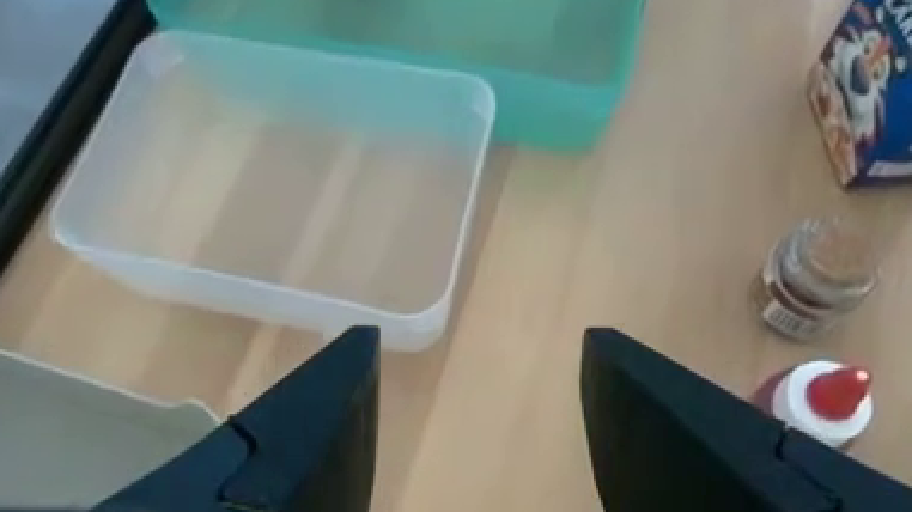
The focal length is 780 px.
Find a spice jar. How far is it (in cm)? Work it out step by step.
Location: (817, 278)
Endpoints: (769, 323), (859, 233)
Apparent size = √((859 − 769)² + (323 − 233)²) = 127 px
Actual size ≈ 5.7 cm
Distance = focal length × actual size ÷ apparent size = 780 × 5.7 ÷ 127 = 35.0 cm
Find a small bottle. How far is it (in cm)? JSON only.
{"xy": [817, 398], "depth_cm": 25.4}
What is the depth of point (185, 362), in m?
0.379
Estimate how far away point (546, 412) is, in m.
0.356
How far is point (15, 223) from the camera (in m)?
0.413
